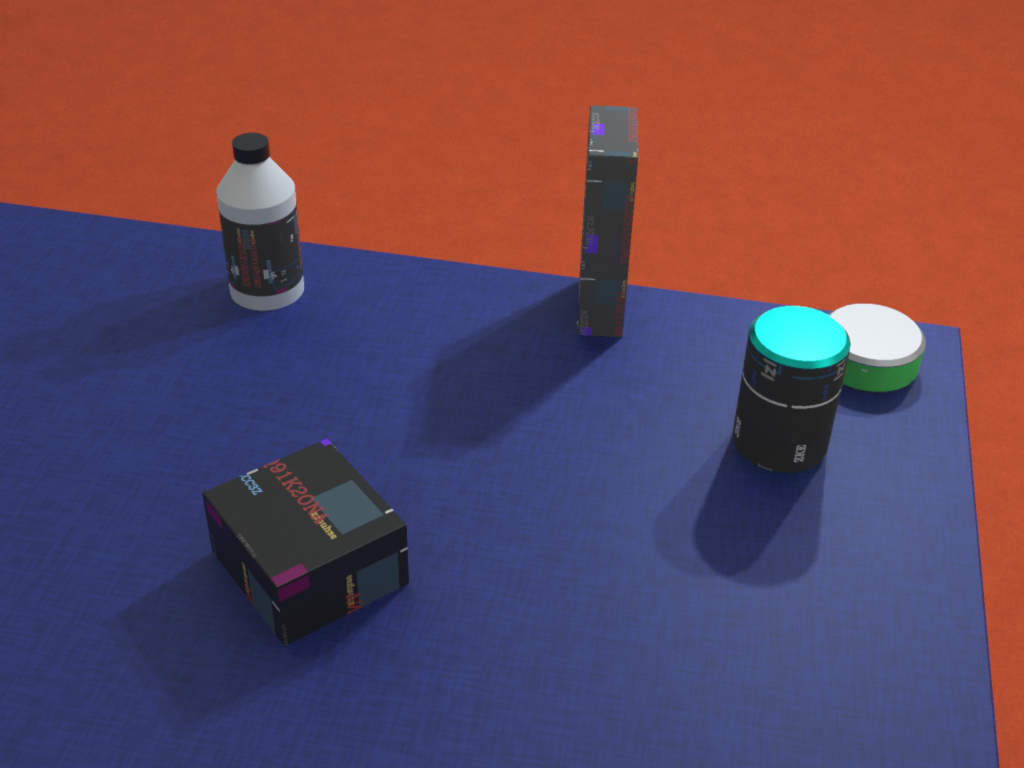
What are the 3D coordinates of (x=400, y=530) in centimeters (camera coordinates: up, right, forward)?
(-9.8, -7.4, 90.5)

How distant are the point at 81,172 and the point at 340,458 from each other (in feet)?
6.999

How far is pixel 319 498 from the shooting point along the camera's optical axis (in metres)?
0.922

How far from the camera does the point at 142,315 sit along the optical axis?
46.39 inches

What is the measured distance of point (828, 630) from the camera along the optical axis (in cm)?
91.7

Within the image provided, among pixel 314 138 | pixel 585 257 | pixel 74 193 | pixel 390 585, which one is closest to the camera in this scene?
pixel 390 585

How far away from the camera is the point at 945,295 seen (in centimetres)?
258.1

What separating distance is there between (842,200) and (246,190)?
1961mm

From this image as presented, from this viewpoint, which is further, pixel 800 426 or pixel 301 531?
pixel 800 426

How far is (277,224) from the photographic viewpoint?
1.139m

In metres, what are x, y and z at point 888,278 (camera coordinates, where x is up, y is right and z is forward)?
(0.204, 0.728, 2.621)

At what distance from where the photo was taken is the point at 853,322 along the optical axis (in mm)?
1131

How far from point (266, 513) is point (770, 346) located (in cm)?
37.6

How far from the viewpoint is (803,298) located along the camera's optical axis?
2.564m

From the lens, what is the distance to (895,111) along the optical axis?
3153mm

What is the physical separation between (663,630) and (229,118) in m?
2.401

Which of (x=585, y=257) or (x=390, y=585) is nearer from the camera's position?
(x=390, y=585)
